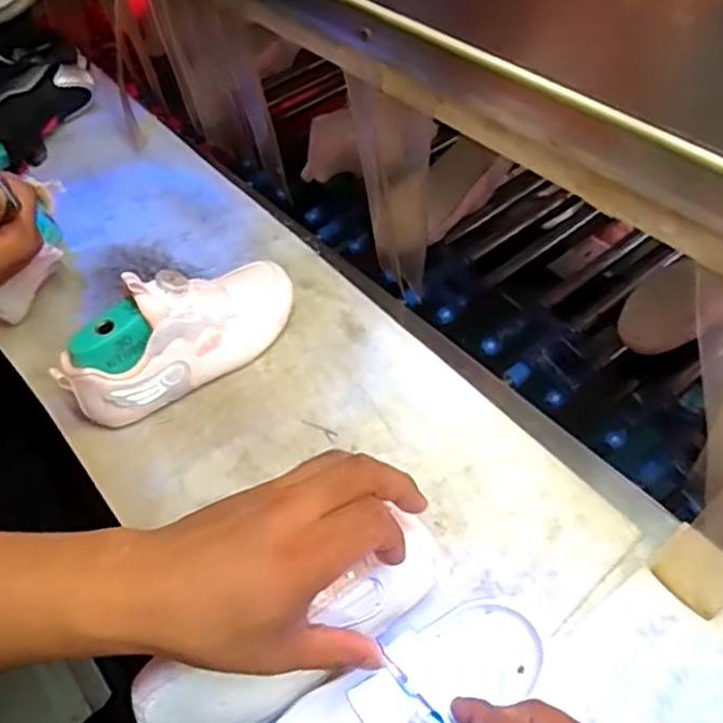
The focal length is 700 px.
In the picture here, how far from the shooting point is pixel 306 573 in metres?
0.329

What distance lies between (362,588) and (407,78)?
334 millimetres

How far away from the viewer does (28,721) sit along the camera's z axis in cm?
90.9

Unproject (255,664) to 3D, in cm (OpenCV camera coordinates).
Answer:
(-5.2, 14.8, 34.1)

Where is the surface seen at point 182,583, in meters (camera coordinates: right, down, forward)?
(-0.083, 0.103, 0.326)

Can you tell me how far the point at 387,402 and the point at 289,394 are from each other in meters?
0.081

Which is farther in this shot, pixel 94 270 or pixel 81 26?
pixel 81 26

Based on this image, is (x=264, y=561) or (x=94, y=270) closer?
(x=264, y=561)

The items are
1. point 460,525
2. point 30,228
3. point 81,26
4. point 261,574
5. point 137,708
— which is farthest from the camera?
point 81,26

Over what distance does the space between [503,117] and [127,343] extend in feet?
1.019

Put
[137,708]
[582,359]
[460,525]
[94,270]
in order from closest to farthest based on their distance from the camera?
[137,708] < [460,525] < [582,359] < [94,270]

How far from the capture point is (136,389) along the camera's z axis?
0.542m

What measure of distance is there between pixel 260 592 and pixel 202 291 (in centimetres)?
31.3

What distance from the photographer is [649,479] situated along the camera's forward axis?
1.767 ft

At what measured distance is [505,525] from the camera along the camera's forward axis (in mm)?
475

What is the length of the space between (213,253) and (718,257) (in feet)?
1.599

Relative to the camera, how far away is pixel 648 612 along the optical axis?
430mm

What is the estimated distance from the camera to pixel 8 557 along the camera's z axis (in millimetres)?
336

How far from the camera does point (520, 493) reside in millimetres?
490

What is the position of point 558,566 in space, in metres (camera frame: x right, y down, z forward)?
(0.129, 0.134, 0.455)

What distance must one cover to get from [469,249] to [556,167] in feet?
1.105

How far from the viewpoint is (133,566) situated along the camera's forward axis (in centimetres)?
33.1

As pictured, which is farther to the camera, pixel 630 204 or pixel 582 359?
pixel 582 359
